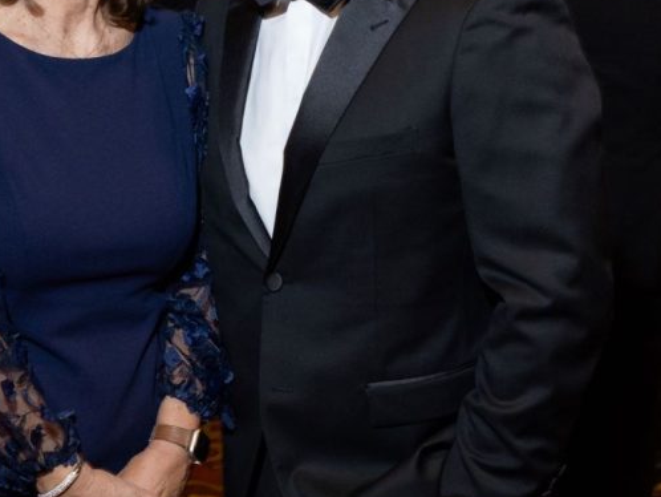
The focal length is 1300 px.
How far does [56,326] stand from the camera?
5.68 ft

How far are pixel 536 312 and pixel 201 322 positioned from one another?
499 mm

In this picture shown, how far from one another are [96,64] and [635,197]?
5.41 ft

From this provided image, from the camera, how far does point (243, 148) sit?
1.74 metres

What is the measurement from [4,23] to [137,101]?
0.70 ft

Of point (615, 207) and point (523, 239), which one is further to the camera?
point (615, 207)

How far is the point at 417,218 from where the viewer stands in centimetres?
162

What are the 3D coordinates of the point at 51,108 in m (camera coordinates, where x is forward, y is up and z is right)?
(1.71, 0.19, -0.37)

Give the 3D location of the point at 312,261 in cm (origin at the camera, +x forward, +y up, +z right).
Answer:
(164, -2, -2)

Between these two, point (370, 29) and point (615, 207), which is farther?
point (615, 207)

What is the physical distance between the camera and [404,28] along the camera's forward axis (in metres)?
1.60

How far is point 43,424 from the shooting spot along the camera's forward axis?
1.68m

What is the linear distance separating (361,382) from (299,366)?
82 mm

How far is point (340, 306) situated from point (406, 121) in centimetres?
25

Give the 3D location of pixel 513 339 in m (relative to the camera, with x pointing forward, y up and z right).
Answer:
(1.62, -0.11, 0.22)

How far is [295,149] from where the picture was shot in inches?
63.0

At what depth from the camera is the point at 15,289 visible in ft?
5.56

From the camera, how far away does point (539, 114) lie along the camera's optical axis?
5.12 feet

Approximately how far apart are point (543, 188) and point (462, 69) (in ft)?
0.56

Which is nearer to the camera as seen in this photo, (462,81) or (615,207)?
(462,81)

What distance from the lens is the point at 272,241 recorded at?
1.65m
